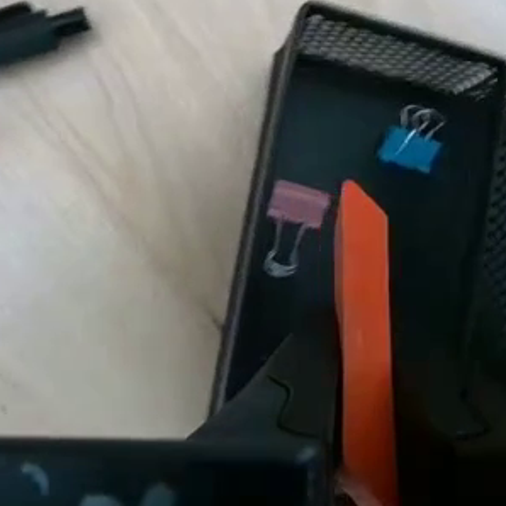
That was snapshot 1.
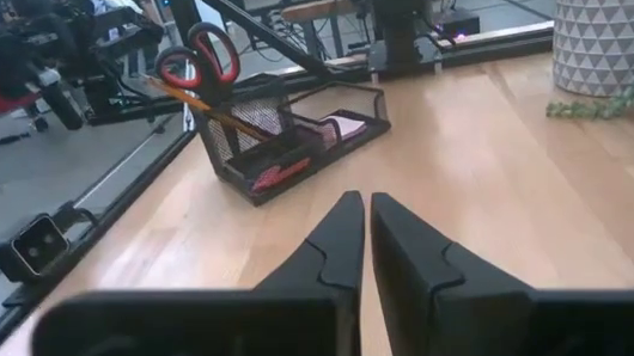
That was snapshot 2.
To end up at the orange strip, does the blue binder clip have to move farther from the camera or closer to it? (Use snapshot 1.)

closer

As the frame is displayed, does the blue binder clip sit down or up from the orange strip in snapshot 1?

up

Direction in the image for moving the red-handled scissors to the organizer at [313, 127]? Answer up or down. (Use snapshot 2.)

down

